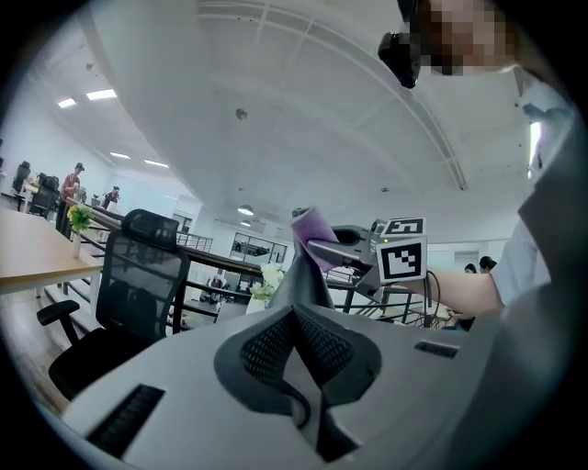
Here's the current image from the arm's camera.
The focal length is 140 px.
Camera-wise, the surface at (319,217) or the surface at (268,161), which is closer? The surface at (319,217).
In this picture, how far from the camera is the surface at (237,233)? 7.03 meters.
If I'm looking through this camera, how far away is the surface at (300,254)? 0.28 meters.
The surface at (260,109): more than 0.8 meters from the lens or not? Yes.
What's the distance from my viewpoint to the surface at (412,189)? 2.97 meters.
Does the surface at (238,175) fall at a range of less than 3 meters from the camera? No.
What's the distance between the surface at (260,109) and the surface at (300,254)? 2.92 meters.
